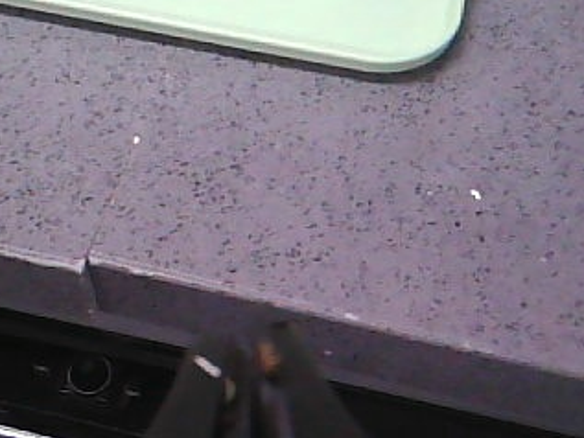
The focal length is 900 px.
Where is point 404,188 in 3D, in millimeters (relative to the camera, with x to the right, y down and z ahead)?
(42, -12, 344)

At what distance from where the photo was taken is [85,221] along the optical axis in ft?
1.081

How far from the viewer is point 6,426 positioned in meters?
0.542

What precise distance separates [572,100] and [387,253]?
10.8 centimetres

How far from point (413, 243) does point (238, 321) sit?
0.225 ft

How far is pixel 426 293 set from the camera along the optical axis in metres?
0.319

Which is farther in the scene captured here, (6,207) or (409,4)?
(409,4)

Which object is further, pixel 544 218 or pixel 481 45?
pixel 481 45

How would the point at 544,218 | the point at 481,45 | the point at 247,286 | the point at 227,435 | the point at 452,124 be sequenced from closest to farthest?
the point at 227,435, the point at 247,286, the point at 544,218, the point at 452,124, the point at 481,45

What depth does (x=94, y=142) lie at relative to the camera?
0.350 meters

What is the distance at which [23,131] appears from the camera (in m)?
0.352

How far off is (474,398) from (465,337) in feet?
0.109

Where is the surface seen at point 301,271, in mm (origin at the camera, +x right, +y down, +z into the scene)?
(3, 18, 322)

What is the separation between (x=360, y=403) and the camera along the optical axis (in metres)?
0.390

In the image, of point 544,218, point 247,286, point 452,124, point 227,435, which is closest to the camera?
point 227,435

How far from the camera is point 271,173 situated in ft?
1.132

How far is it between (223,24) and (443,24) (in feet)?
0.305

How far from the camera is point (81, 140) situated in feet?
1.150

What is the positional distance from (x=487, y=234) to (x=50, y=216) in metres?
0.159

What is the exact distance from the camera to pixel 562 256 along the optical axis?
33.0cm

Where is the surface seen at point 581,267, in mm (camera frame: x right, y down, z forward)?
(100, 17, 328)

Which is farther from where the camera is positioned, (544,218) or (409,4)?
(409,4)

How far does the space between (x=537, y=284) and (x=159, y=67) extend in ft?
0.563
